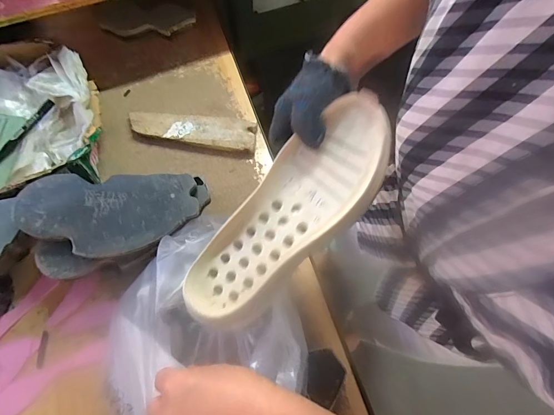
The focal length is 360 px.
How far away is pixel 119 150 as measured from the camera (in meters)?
0.662

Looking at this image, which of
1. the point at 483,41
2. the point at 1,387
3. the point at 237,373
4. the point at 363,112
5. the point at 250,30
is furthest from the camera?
the point at 250,30

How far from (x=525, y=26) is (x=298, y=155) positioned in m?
0.225

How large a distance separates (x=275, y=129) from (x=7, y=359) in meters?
0.488

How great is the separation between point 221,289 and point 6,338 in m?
0.377

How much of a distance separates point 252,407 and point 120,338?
23.1 cm

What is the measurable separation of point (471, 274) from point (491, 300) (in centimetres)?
2.0

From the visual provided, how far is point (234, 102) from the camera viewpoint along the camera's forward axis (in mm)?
709

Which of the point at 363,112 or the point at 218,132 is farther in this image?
the point at 218,132

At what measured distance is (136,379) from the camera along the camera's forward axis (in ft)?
1.310

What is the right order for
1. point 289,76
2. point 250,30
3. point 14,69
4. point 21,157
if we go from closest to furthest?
point 21,157, point 14,69, point 250,30, point 289,76

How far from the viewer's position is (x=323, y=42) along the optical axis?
156.8cm

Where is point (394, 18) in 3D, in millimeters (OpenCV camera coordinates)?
(115, -187, 357)

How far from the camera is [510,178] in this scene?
19.9 cm

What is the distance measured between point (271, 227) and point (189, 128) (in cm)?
37.2

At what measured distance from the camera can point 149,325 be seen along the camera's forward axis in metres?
0.384

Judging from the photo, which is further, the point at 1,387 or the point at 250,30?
the point at 250,30

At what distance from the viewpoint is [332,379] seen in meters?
0.496

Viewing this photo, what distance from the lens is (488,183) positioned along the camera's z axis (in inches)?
8.43

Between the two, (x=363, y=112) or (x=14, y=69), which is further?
(x=14, y=69)

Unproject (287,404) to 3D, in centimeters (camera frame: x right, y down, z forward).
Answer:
(0.7, 14.4, 26.5)

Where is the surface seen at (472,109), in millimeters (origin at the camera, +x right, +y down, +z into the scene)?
(112, -57, 209)

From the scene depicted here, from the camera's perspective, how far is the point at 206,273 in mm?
364
